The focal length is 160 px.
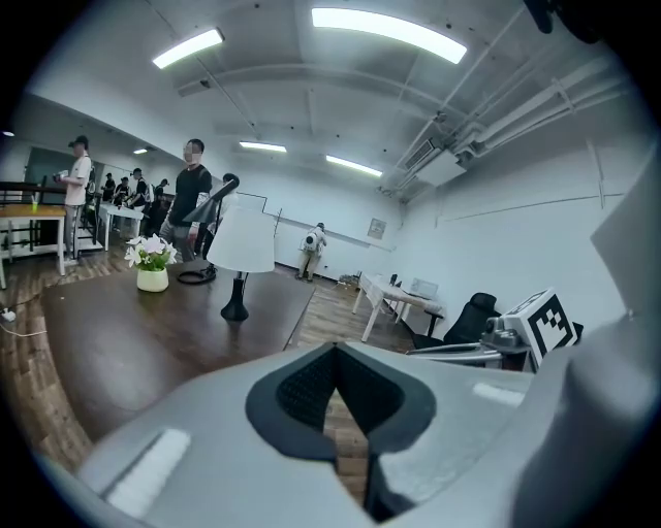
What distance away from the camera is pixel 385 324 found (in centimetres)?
259.7

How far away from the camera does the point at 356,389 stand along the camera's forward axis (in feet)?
0.26

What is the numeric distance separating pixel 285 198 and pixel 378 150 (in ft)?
8.87

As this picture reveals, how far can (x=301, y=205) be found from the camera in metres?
4.13

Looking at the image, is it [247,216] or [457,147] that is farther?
[457,147]

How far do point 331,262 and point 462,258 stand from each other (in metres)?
3.19

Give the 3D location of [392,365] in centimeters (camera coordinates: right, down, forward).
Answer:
(3.2, 5.2, 7.1)

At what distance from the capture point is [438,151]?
5.390 ft

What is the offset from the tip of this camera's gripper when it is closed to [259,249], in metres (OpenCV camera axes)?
(-0.214, -0.104, 0.308)

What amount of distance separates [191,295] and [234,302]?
8.41 inches

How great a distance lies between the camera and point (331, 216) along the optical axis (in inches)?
164.56

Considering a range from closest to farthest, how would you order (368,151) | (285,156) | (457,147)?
(457,147), (368,151), (285,156)

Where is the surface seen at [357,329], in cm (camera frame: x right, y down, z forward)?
(37.1, 91.8, 216.5)

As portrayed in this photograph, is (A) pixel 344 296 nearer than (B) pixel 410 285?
No

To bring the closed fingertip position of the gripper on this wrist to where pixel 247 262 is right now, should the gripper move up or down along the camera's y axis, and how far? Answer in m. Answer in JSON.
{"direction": "up", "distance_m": 0.065}

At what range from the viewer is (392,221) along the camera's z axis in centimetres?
421.3

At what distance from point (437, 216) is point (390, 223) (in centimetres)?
170.5

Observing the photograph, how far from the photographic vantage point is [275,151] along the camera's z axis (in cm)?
351.0

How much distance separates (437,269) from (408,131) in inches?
92.40

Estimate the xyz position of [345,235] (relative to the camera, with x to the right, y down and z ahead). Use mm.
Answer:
(363, -865, 4264)

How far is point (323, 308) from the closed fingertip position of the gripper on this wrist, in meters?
2.51

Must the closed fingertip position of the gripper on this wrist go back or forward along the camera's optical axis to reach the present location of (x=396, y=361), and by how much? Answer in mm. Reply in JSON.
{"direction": "back", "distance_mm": 35}

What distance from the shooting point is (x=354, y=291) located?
13.724ft

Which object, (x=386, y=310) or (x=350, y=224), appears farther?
(x=350, y=224)

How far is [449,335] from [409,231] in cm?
284.8

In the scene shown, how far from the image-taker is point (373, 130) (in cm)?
221.4

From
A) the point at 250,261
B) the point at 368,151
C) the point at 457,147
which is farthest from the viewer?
the point at 368,151
